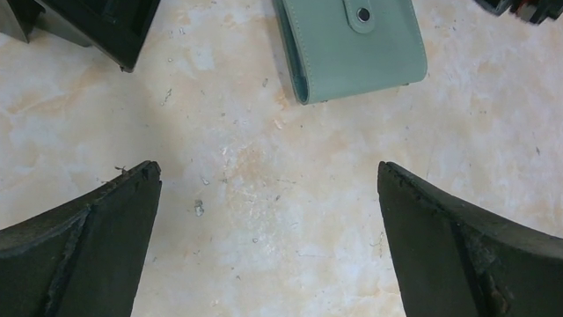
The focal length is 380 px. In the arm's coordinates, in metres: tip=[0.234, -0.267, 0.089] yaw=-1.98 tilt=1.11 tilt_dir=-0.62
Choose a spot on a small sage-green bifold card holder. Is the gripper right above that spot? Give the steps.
Small sage-green bifold card holder: at (347, 18)
Going straight down, the gripper lands at: (214, 179)
Offset right in the image: about 0.081 m
Offset up in the image: about 0.105 m
Image right, in the arm's axes = (cos(yaw), sin(yaw)) = (cos(-1.98), sin(-1.98)) = (-0.398, -0.917)
Image up, in the arm's axes = (-sin(yaw), cos(yaw)) = (0.917, -0.398)
Move = offset right * image right + offset up * image up = 0.081 * (-0.398, -0.917) + 0.105 * (0.917, -0.398) = (0.064, -0.116) m
Target = tip + move = (0.234, -0.267) + (0.064, -0.116) = (0.298, -0.383) m
Distance to move = sqrt(0.064^2 + (-0.116)^2) = 0.132 m
Lined up (within 0.02 m)? 0.132 >= 0.02, so no
